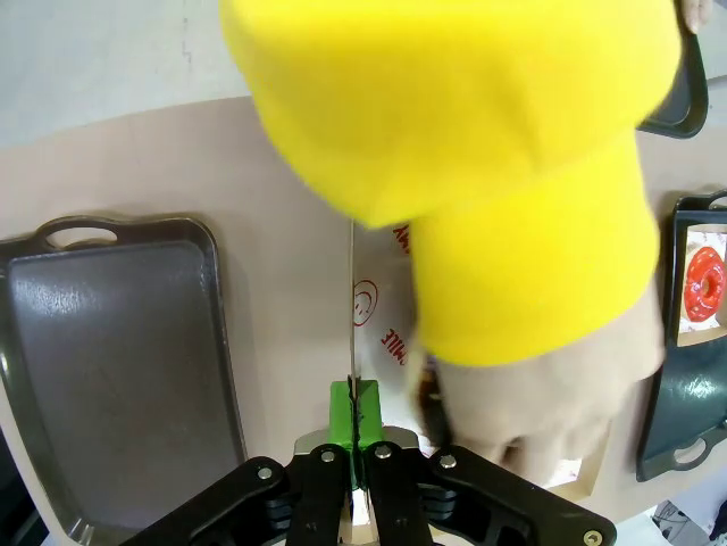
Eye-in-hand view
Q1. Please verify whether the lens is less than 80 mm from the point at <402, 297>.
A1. No

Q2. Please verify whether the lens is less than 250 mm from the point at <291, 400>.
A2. No

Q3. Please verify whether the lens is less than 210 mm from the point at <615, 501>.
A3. No

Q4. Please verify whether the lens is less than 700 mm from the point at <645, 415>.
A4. Yes

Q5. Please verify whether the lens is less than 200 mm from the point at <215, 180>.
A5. No

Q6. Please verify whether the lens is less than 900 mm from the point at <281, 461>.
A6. Yes

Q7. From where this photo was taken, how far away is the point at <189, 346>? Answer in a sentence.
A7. The camera sees the point at <189, 346> at a depth of 357 mm.

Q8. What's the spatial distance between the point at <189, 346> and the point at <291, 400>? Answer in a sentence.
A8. The real-world distance between the point at <189, 346> and the point at <291, 400> is approximately 110 mm.

